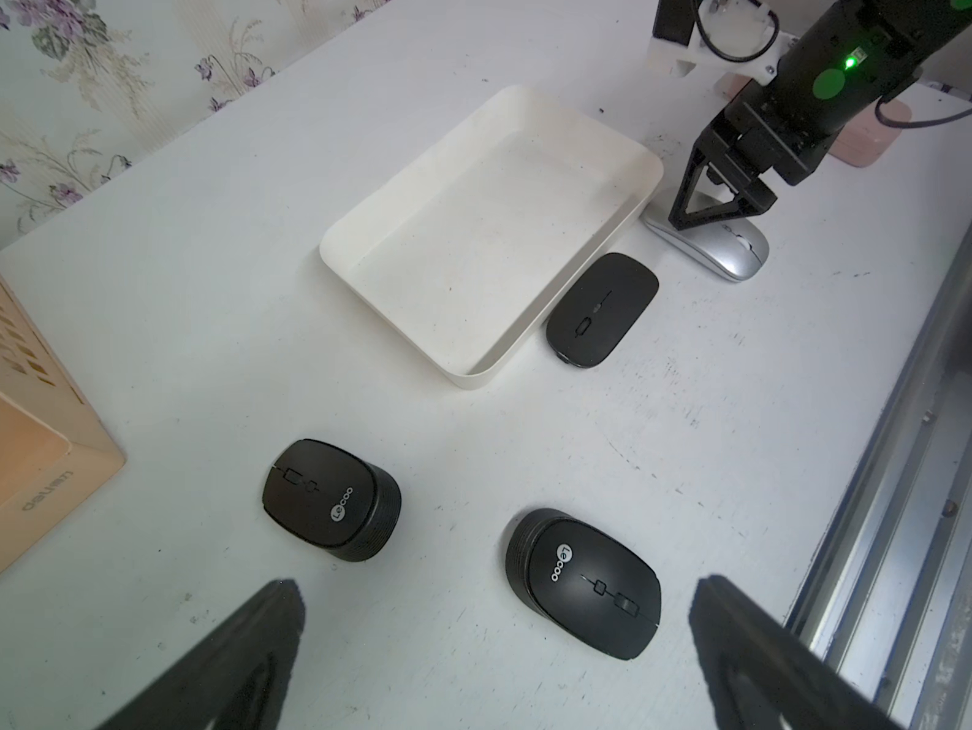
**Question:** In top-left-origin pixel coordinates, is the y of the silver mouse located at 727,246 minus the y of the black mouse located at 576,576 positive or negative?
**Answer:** Negative.

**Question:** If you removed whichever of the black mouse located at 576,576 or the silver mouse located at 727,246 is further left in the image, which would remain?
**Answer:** The silver mouse.

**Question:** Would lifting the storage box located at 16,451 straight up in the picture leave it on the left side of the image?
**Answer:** Yes.

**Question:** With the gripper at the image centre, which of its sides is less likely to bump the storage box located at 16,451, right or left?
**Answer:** Right.

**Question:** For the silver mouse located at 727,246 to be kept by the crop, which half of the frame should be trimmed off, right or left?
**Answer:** Left.

